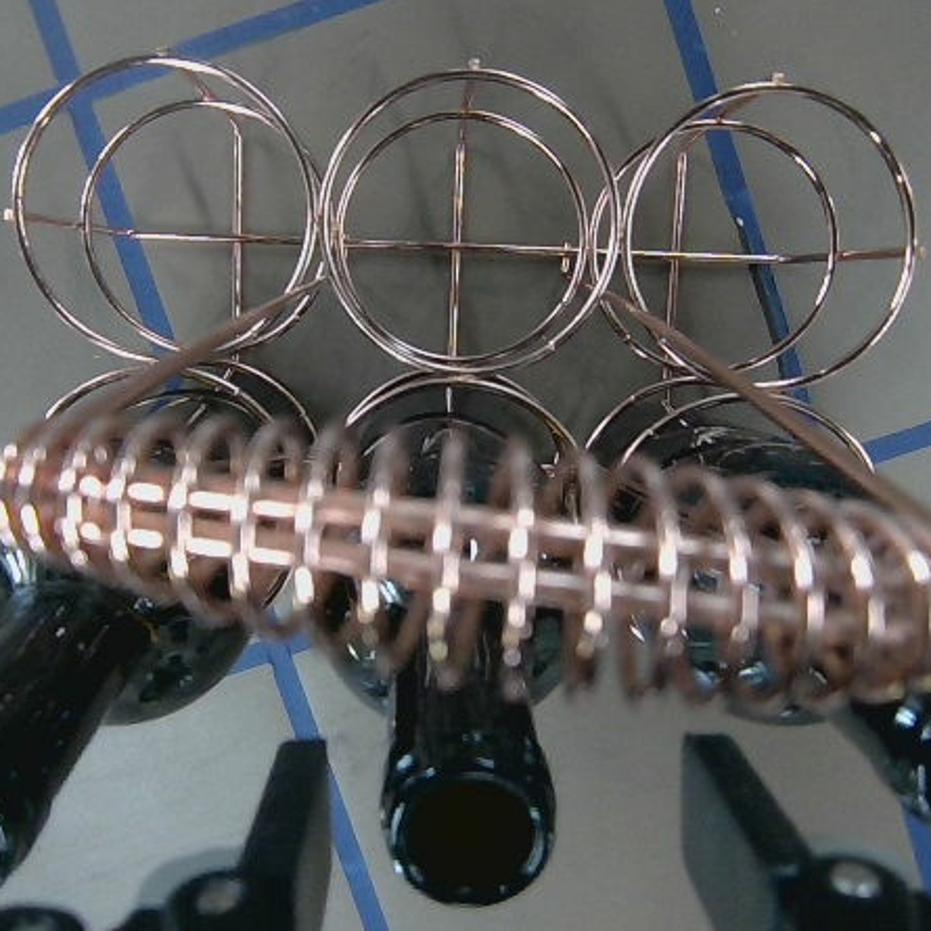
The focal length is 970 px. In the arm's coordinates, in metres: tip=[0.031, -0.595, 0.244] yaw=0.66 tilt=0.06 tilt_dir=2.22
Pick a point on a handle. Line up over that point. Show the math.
Handle: pixel (511, 555)
Spot straight below the gripper: (502, 779)
Gap right in the picture ≈ -0.004 m
Gap up in the picture ≈ 0.054 m
Picture right, in the arm's axes = (cos(yaw), sin(yaw)) = (cos(0.66), sin(0.66)) = (0.790, 0.613)
Picture up, in the arm's axes = (-sin(yaw), cos(yaw)) = (-0.613, 0.790)
Move = gap right × picture right + gap up × picture up = -0.004 × (0.790, 0.613) + 0.054 × (-0.613, 0.790) = (-0.036, 0.040) m
New position = tip + move = (0.031, -0.595) + (-0.036, 0.040) = (-0.005, -0.555) m
Distance to move = √((-0.036)² + 0.040²) = 0.054 m
Already lined up (within 0.02 m)? 0.054 ≥ 0.02, so no
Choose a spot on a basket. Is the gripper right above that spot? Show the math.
Basket: pixel (459, 245)
Spot straight below the gripper: (502, 779)
Gap right in the picture ≈ 0.002 m
Gap up in the picture ≈ 0.119 m
Picture right, in the arm's axes = (cos(yaw), sin(yaw)) = (cos(0.66), sin(0.66)) = (0.790, 0.613)
Picture up, in the arm's axes = (-sin(yaw), cos(yaw)) = (-0.613, 0.790)
Move = gap right × picture right + gap up × picture up = 0.002 × (0.790, 0.613) + 0.119 × (-0.613, 0.790) = (-0.071, 0.095) m
New position = tip + move = (0.031, -0.595) + (-0.071, 0.095) = (-0.040, -0.500) m
Distance to move = √((-0.071)² + 0.095²) = 0.119 m
Lined up (within 0.02 m)? 0.119 ≥ 0.02, so no
